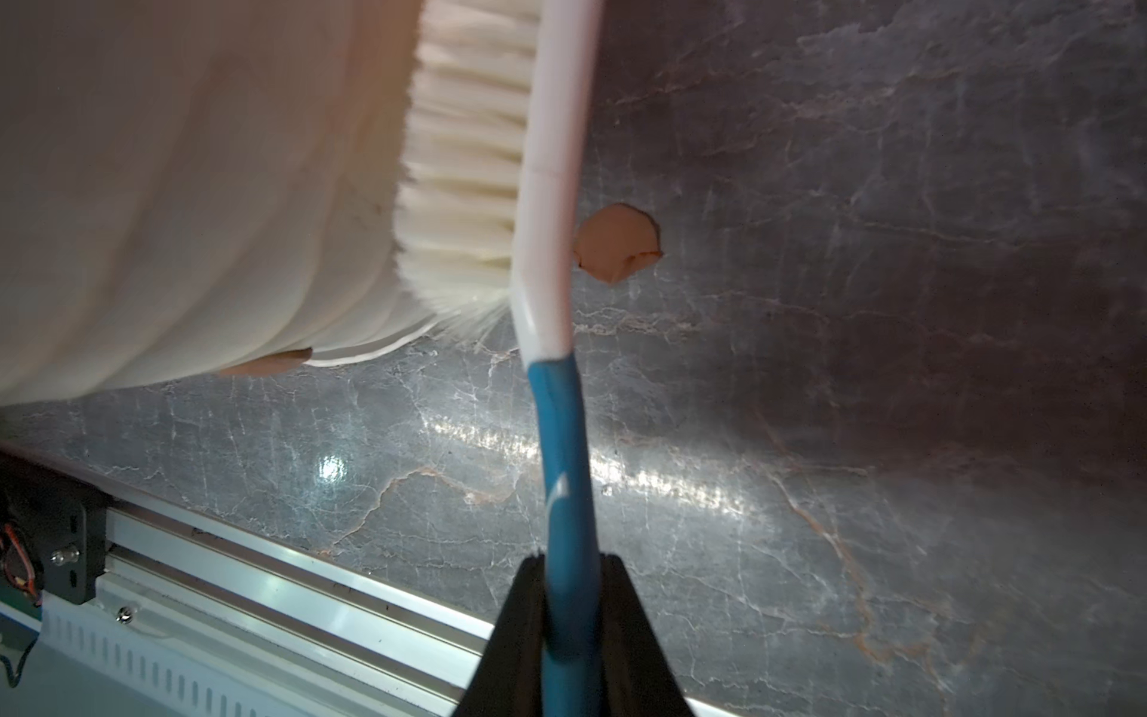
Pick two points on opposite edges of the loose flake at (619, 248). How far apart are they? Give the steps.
Real size ~ 2.8 cm
Opposite edges: (599, 210), (633, 274)
Size in the image = sqrt((633 - 599)**2 + (274 - 210)**2) = 72 px
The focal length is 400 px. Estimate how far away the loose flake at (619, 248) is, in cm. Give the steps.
Depth = focal length * real size / size in the image = 400 * 2.8 / 72 = 15.6 cm
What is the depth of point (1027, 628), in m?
0.148
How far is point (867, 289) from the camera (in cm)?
14.8
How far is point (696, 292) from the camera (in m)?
0.162
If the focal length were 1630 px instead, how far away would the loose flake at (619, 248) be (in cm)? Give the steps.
Depth = focal length * real size / size in the image = 1630 * 2.8 / 72 = 63.4 cm
